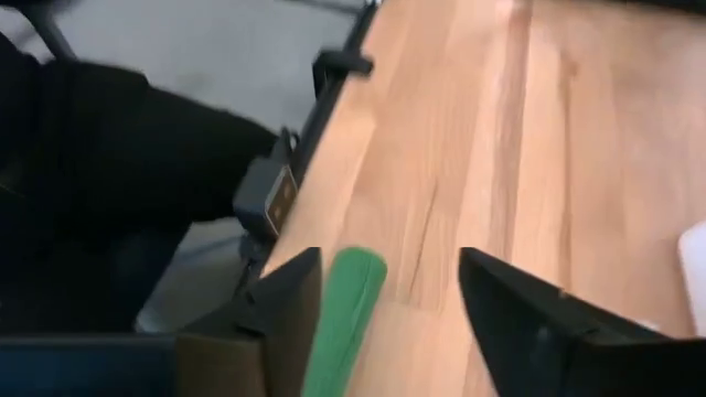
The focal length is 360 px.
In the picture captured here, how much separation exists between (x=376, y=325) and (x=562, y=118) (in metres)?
0.274

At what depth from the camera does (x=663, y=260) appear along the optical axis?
286mm

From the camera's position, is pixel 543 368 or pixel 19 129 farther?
pixel 19 129

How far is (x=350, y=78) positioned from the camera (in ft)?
1.184

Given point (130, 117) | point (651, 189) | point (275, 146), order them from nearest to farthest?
point (275, 146), point (651, 189), point (130, 117)

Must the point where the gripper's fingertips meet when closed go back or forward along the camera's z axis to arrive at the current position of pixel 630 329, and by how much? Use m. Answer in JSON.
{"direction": "back", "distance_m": 0.049}

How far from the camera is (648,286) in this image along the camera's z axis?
0.275 m

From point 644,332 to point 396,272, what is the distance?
0.213 meters

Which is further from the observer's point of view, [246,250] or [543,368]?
[246,250]

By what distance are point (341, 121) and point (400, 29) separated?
0.502 ft

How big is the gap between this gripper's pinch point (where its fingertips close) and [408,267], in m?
0.169

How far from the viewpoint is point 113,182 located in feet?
1.443

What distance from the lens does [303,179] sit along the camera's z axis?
0.990 feet

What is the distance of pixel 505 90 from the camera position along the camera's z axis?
0.366m

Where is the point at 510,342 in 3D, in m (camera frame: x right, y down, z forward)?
(0.034, 0.031, 0.077)

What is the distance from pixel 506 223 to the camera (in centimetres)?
29.4

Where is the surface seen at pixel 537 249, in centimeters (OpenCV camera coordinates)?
(14.7, 4.0, 28.4)

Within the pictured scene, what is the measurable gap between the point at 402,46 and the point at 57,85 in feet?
1.396

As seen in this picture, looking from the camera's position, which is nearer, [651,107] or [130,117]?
[651,107]

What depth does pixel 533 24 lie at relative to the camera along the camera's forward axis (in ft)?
1.381

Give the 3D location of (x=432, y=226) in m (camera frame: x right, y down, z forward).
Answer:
(0.064, 0.022, 0.289)

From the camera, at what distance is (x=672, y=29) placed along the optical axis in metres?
0.430

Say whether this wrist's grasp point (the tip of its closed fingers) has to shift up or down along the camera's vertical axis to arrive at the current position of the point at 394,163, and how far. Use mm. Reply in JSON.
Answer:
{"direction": "up", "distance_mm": 50}

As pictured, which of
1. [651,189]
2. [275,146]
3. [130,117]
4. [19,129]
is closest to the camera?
[275,146]

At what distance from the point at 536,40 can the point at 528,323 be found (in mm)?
433

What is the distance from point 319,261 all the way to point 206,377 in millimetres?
56

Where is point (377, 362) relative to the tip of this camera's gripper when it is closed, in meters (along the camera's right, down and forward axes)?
(0.006, 0.091, 0.130)
